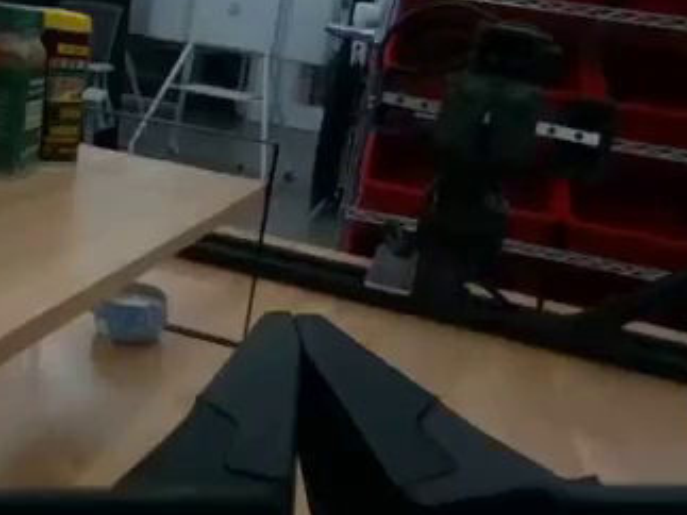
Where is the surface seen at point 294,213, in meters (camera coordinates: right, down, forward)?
(-0.312, -0.269, 4.227)

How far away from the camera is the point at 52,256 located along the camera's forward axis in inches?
12.06

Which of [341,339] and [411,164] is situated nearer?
[341,339]

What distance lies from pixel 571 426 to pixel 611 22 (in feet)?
5.167

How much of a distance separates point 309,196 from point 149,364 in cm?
410.8

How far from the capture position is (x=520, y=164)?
1.880 ft

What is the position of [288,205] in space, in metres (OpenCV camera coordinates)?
(-0.370, -0.339, 4.454)

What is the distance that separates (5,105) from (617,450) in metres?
0.513

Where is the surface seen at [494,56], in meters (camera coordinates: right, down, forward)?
(0.128, -0.175, 0.615)

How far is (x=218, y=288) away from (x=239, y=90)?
4535 millimetres

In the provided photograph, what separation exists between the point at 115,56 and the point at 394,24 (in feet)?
7.092

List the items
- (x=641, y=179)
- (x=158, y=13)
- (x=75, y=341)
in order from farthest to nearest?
(x=158, y=13) > (x=641, y=179) > (x=75, y=341)

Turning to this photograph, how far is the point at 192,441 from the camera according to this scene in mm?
65

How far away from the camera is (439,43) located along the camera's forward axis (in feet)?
6.526

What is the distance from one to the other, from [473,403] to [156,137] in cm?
475.9

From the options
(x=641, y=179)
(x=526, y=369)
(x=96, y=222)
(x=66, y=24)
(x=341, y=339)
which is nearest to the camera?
(x=341, y=339)

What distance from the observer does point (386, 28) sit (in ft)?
6.600

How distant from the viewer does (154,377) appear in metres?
0.520

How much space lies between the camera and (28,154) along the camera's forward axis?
0.425 metres

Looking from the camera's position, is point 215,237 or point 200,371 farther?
point 215,237

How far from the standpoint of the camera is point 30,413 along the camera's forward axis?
43.6cm

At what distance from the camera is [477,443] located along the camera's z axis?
6.9cm

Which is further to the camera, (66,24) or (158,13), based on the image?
(158,13)
